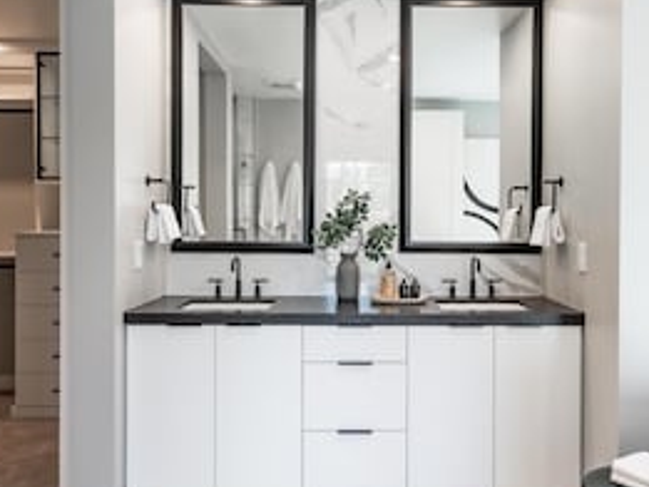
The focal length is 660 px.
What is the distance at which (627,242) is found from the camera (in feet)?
7.63

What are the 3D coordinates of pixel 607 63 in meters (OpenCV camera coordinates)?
(1.09, -0.69, 2.44)

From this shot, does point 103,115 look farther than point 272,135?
No

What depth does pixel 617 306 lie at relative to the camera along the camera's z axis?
7.75ft

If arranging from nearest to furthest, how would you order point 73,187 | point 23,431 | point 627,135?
point 627,135, point 73,187, point 23,431

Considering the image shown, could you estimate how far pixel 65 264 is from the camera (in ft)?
8.97

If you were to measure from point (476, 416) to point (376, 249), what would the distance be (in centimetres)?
90

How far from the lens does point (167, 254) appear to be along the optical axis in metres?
3.43

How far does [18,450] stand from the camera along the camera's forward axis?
12.6 ft

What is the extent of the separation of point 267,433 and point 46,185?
270 cm

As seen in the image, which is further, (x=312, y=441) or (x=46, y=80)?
(x=46, y=80)

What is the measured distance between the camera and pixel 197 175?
11.3ft

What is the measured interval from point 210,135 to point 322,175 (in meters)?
0.61

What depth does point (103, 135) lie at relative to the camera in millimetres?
2708

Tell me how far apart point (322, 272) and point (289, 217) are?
33cm

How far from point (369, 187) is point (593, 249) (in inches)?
47.1

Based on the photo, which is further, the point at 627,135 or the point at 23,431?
the point at 23,431

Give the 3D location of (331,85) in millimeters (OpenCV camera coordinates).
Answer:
(47, -819, 3377)

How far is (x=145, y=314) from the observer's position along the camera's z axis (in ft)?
9.46

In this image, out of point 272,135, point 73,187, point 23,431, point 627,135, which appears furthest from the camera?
point 23,431

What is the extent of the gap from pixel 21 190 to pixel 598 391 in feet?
14.0

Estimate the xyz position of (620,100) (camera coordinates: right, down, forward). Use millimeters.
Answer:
(1076, -521, 2318)

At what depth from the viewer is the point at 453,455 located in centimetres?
284
